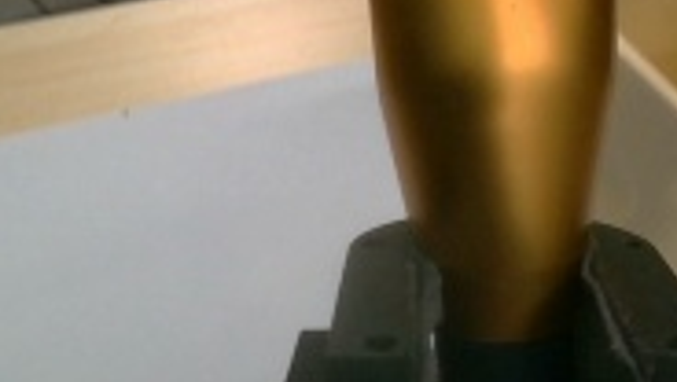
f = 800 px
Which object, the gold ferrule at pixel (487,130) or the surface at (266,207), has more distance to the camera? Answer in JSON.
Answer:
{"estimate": "surface at (266,207)"}
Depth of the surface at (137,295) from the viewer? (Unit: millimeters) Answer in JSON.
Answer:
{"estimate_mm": 257}
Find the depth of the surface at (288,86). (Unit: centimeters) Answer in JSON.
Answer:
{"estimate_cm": 33.1}
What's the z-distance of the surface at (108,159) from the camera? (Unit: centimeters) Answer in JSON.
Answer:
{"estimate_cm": 29.7}
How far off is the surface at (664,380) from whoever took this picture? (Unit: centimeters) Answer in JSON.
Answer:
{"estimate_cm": 6.1}
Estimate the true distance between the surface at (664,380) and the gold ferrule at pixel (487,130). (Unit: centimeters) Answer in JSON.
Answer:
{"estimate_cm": 2.8}
